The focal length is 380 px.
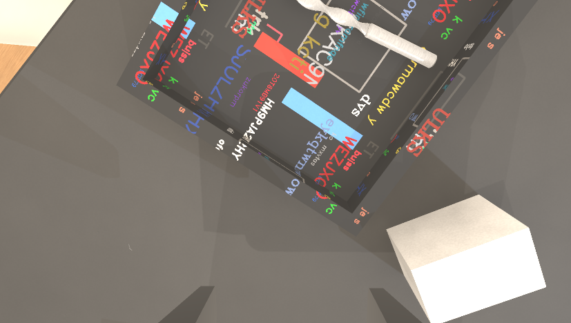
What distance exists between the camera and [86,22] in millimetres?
161

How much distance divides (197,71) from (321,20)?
5.7cm

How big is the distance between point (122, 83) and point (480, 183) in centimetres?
16.3

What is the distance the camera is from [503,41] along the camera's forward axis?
0.144m

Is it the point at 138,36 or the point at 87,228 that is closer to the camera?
the point at 138,36

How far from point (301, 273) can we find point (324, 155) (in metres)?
0.062

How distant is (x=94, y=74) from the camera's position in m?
0.166

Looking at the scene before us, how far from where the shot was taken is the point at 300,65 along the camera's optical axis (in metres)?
0.162

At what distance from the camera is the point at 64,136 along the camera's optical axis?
0.173m

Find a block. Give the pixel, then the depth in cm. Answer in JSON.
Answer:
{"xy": [466, 258], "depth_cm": 14.4}

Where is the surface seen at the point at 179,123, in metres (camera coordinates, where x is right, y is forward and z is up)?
(-0.043, 0.153, 0.015)

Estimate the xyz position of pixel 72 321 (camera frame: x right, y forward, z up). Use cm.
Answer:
(-11.1, 19.6, -8.3)

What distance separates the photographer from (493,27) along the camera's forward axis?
0.143 metres

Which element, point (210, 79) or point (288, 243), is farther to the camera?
point (288, 243)

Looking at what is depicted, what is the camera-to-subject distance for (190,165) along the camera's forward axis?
0.176 meters

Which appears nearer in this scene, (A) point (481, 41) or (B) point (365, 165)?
(A) point (481, 41)

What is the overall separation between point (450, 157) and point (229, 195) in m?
0.104

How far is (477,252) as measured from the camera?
14.4cm

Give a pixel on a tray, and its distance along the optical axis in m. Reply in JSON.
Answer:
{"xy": [317, 85], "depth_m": 0.164}
